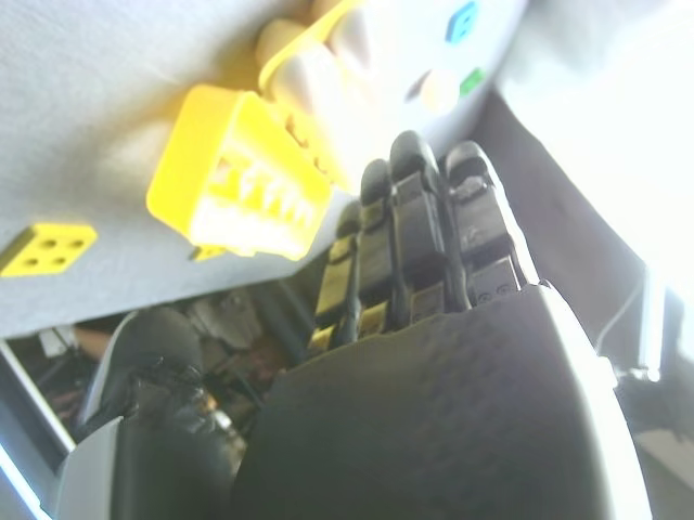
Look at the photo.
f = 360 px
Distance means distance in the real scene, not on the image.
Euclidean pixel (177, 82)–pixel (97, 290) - 22 cm
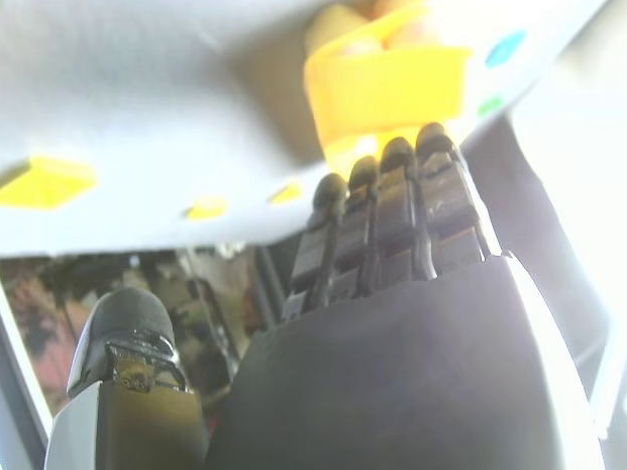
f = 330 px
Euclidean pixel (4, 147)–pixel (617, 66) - 60 cm
